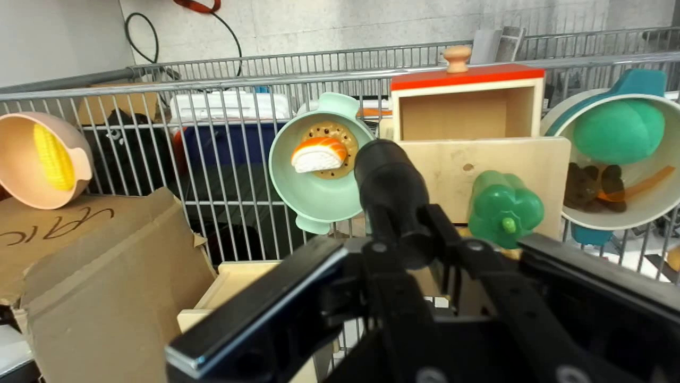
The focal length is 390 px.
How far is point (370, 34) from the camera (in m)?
1.060
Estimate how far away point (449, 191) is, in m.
0.323
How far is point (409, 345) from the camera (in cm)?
7.5
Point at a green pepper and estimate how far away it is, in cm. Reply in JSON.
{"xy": [507, 207], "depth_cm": 26.1}
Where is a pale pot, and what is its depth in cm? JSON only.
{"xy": [635, 213], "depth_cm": 36.8}
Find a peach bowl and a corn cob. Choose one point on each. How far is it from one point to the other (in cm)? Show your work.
Peach bowl: at (18, 159), depth ≈ 48.3 cm
Corn cob: at (54, 156), depth ≈ 47.1 cm
Offset in the image plane ≈ 5.4 cm
Depth offset = 48.3 - 47.1 = 1.2 cm
Total distance = sqrt(offset in the image plane^2 + depth offset^2) = sqrt(5.4^2 + 1.2^2) = 5.5 cm
